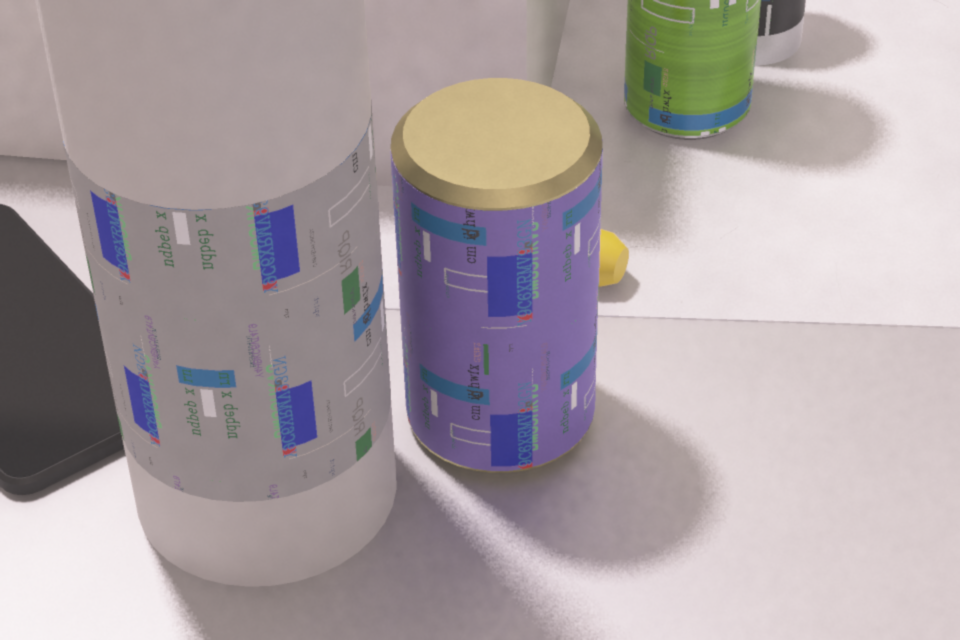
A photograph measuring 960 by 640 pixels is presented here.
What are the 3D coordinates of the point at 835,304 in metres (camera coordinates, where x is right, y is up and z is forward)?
(0.132, 0.006, 0.723)

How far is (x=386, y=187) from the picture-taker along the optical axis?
78.0 cm

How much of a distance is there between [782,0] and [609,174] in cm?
11.3

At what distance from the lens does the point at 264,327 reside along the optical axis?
0.554 metres

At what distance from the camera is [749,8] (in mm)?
764

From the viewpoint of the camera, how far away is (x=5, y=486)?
65.6 cm

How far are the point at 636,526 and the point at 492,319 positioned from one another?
0.090 m

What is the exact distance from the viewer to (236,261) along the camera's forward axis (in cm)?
53.7

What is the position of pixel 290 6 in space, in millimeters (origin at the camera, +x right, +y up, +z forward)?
(-48, 79, 493)

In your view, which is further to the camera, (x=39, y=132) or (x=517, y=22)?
(x=39, y=132)

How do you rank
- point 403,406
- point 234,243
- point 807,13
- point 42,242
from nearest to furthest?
point 234,243 < point 403,406 < point 42,242 < point 807,13

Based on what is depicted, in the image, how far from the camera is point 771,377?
695 millimetres

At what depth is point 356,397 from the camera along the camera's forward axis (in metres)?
0.596

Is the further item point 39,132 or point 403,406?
point 39,132

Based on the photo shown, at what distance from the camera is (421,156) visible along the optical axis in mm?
594

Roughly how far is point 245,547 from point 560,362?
117 millimetres

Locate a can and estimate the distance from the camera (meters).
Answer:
[498,271], 0.598 meters

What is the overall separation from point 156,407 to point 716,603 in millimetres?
187
